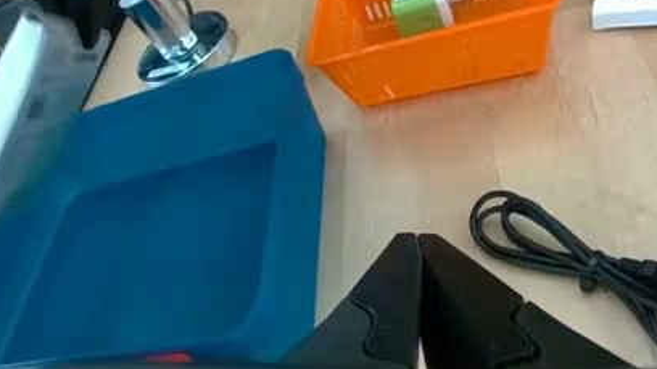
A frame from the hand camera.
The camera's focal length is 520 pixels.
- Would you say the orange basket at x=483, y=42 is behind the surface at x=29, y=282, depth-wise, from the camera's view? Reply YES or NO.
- NO.
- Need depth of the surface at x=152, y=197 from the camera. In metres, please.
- 0.400 metres.
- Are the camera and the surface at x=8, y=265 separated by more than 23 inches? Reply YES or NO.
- NO.
